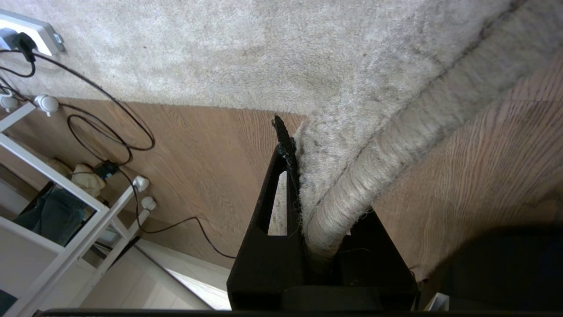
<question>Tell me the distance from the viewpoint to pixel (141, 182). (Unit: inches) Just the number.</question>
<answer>38.3</answer>
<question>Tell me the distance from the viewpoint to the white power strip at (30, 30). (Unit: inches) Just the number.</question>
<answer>21.6</answer>
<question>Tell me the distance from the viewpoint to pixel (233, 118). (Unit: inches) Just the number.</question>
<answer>22.5</answer>
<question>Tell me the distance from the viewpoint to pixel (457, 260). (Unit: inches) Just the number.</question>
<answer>23.1</answer>
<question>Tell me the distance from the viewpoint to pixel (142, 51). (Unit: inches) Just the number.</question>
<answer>20.4</answer>
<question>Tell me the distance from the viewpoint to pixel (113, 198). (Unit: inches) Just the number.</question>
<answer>50.4</answer>
